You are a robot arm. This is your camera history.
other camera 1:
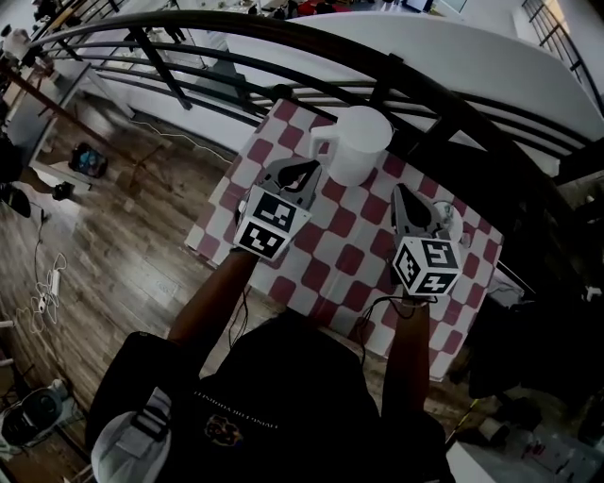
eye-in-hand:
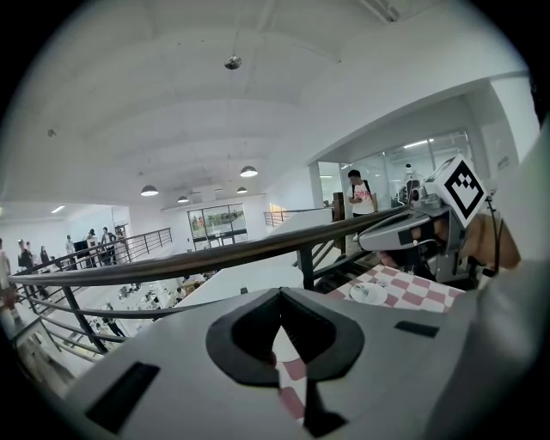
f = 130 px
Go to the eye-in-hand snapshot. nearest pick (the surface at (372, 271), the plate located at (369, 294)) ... The plate located at (369, 294)
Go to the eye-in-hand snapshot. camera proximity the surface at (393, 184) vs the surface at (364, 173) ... The surface at (393, 184)
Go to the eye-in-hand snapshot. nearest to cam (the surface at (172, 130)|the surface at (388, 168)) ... The surface at (172, 130)
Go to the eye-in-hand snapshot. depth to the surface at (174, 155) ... 327 cm
